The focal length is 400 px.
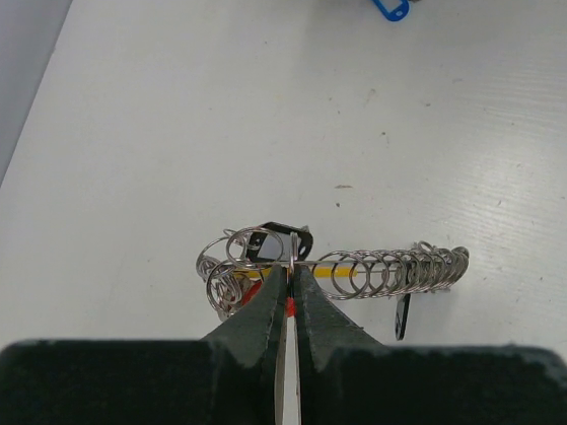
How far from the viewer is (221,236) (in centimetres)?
38.9

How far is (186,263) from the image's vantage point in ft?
1.310

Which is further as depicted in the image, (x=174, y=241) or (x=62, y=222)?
(x=62, y=222)

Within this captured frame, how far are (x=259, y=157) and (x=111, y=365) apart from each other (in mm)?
362

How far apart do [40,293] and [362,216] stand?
0.398 metres

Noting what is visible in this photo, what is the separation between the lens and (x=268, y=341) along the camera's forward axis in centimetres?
7.8

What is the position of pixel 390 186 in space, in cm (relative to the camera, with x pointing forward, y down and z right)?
(33.1, -2.2, 8.9)

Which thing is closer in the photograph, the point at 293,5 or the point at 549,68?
the point at 549,68

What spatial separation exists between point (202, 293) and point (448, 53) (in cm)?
30.9

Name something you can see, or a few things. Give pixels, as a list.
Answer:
- red tag [253, 290]
- silvery coiled keyring [395, 273]
- yellow tag [340, 271]

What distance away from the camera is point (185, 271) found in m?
0.398

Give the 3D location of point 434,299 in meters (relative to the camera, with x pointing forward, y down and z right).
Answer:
(0.299, 0.067, 0.116)

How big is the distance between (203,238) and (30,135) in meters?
0.330

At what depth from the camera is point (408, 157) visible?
0.330 m

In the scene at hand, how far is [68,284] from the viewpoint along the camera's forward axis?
46.1 centimetres

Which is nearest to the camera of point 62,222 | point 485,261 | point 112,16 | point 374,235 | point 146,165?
point 485,261

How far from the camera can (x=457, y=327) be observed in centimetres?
28.8

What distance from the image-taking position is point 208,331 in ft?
1.224
